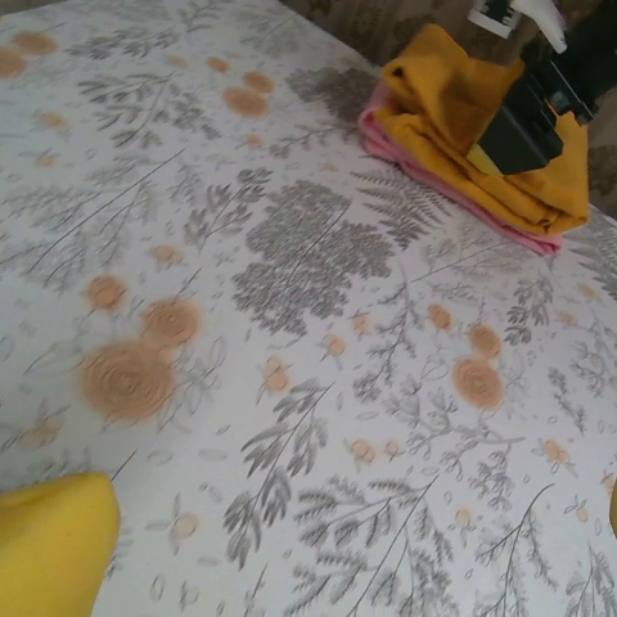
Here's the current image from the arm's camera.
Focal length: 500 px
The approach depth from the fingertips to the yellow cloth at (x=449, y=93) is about 42.0 cm.
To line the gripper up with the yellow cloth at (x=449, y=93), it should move 8.1 cm to the right and 5.1 cm up.
